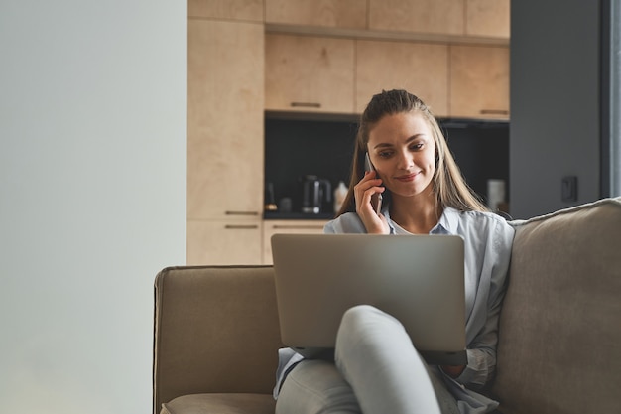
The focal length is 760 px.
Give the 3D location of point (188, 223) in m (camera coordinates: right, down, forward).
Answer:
(-0.70, 0.10, 4.38)

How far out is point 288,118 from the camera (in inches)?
194

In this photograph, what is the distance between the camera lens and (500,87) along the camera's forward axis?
4863 mm

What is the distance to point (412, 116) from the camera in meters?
1.90

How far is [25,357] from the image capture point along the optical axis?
8.27 feet

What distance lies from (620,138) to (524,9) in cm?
82

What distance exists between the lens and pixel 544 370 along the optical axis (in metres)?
1.41

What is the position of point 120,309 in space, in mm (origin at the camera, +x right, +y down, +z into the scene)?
(-641, 345, 2568)

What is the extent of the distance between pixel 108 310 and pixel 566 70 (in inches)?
76.1

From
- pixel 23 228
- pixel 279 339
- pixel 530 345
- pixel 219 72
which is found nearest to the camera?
pixel 530 345

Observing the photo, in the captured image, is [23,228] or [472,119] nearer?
[23,228]

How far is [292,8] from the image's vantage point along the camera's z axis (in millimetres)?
4484

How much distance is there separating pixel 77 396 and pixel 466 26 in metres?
3.28

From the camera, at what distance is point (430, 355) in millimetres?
1381

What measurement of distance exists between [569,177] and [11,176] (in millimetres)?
2024

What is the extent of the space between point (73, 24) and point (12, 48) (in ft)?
0.70

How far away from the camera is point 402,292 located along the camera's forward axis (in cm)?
133

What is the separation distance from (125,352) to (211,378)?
0.88 meters

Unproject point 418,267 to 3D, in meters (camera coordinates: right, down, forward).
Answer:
(0.19, 0.11, 1.32)

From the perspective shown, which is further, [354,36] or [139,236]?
[354,36]

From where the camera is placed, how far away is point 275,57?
4621mm

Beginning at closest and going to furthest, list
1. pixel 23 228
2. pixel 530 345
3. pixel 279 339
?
pixel 530 345
pixel 279 339
pixel 23 228

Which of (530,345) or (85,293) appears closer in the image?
(530,345)
